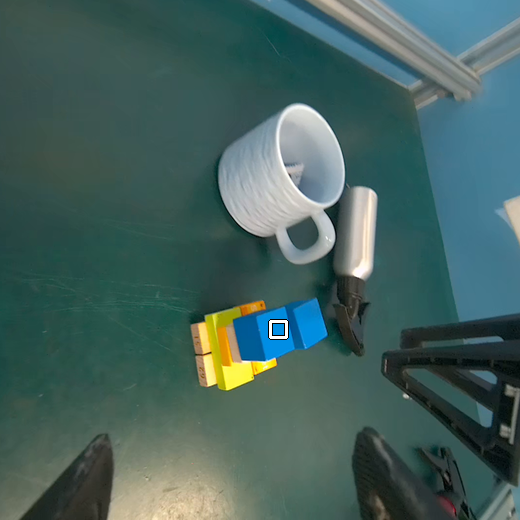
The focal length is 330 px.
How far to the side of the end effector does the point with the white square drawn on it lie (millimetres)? 34 millimetres to the right
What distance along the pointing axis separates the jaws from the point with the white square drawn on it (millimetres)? Roughly 128 millimetres
